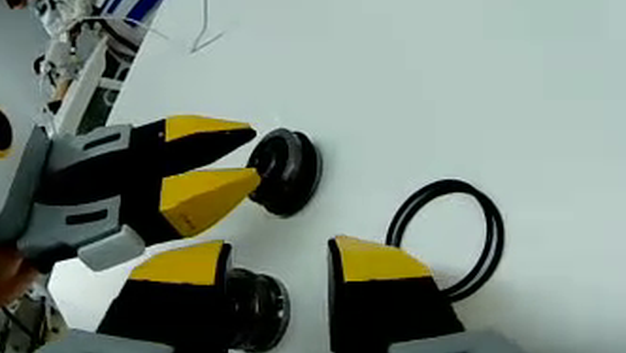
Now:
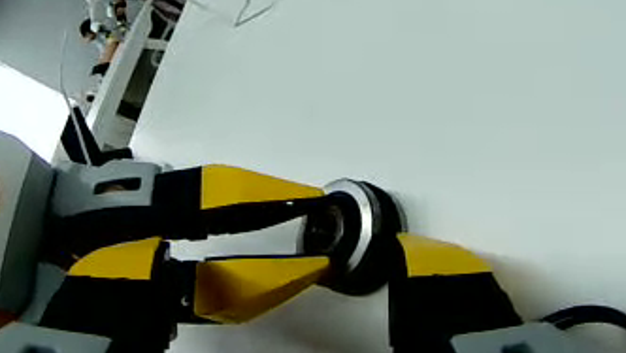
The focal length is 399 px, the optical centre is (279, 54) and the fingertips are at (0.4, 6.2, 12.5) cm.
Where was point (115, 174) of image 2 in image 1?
[99, 136]
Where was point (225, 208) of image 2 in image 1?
[183, 139]
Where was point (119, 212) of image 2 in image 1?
[104, 157]
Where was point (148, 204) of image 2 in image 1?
[126, 148]
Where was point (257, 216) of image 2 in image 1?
[209, 150]
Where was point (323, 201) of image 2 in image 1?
[262, 142]
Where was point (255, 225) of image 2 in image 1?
[210, 160]
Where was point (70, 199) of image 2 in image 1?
[63, 157]
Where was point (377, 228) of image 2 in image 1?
[298, 166]
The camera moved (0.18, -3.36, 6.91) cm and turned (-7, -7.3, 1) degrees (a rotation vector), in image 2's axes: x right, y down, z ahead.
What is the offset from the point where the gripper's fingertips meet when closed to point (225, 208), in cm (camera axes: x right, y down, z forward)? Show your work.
Same point in image 1: (183, 139)
Lens distortion: small
With the camera's turn undone = (183, 139) rotated by (7, 7.3, -1) degrees = (238, 89)
Disparity in y = 89 - 208 = -119 px
Pixels from centre = 89 - 54 = 35 px
Depth = (focal length * move down - pixels from centre * move ahead) / disparity = (399 * (-3.36) - 35 * 6.91) / (-119) = (-1340.64 - 241.85) / (-119) = -1582.49 / (-119) = 13.3 cm
Right of the camera ≈ -1.9 cm
Down from the camera ≈ 5.5 cm
Offset = (right, down, depth) - fingertips = (-1.9, 5.5, 13.3) - (0.4, 6.2, 12.5) = (-2.3, -0.7, 0.8) cm
Between the fingers? maybe
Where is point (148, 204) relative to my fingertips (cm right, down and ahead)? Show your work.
Same point in image 1: (126, 148)
Lens distortion: noticeable, but triangulation still works here
With the camera's turn undone = (126, 148) rotated by (7, 7.3, -1) degrees = (186, 97)
Disparity in y = 97 - 204 = -107 px
Pixels from centre = 97 - 54 = 43 px
Depth = (focal length * move down - pixels from centre * move ahead) / disparity = (399 * (-3.36) - 43 * 6.91) / (-107) = (-1340.64 - 297.13) / (-107) = -1637.77 / (-107) = 15.3 cm
Right of the camera ≈ -5.5 cm
Down from the camera ≈ 6.3 cm
Offset = (right, down, depth) - fingertips = (-5.5, 6.3, 15.3) - (0.4, 6.2, 12.5) = (-5.9, 0.1, 2.8) cm
Between the fingers? no
